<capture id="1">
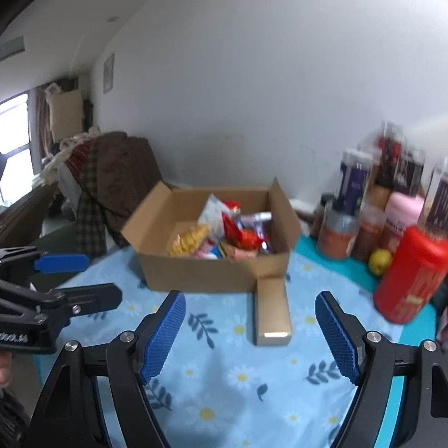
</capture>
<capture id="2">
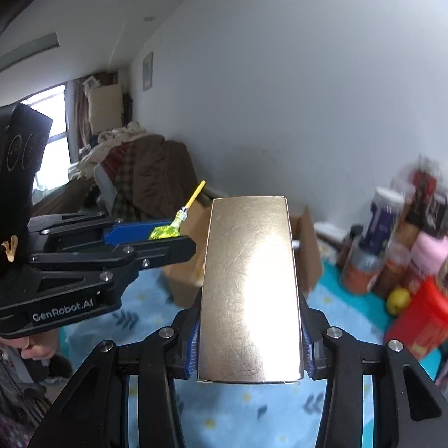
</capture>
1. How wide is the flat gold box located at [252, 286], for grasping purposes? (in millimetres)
approx. 44 millimeters
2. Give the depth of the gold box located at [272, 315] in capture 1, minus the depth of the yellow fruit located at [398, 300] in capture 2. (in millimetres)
-71 millimeters
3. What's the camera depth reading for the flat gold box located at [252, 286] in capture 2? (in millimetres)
approx. 94 millimeters
